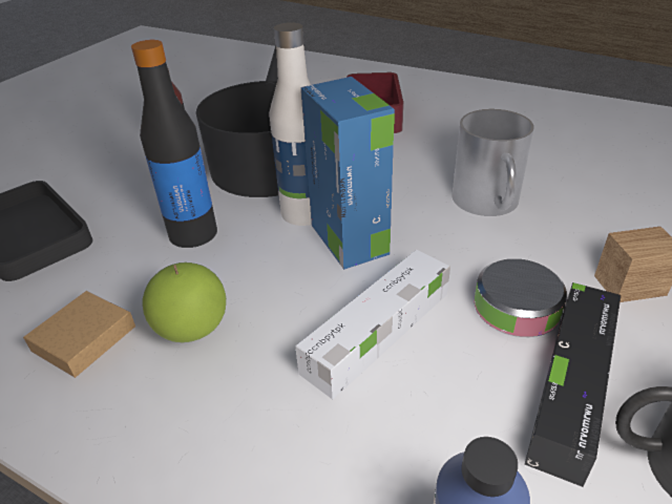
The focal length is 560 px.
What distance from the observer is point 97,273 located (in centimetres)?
63.7

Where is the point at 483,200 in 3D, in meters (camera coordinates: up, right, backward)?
(0.064, 0.181, -0.683)

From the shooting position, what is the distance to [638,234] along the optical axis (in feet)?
1.84

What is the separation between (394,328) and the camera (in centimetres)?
52.3

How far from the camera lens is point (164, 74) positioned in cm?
55.7

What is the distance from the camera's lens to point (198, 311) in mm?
509

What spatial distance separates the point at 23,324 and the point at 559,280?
54.5cm

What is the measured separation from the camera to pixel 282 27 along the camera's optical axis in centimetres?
57.2

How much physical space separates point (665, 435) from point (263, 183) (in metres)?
0.52

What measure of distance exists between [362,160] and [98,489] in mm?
366

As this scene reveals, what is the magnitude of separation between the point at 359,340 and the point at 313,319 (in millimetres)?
90

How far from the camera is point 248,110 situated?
83.8 cm

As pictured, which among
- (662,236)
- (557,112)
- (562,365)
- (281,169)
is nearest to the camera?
(562,365)

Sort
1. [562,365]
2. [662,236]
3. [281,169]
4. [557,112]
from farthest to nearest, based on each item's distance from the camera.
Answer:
1. [557,112]
2. [281,169]
3. [662,236]
4. [562,365]

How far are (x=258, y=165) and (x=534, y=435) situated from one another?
1.520 feet

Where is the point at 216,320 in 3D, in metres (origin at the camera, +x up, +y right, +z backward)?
(-0.065, -0.113, -0.529)

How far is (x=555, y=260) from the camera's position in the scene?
2.048 ft

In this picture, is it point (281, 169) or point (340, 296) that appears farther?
point (281, 169)

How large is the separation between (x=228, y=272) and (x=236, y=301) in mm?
51

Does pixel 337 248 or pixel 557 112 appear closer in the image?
pixel 337 248

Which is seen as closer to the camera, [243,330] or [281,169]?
[243,330]

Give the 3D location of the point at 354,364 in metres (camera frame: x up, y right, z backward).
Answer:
(-0.100, 0.016, -0.492)

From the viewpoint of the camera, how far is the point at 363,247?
61.8 cm
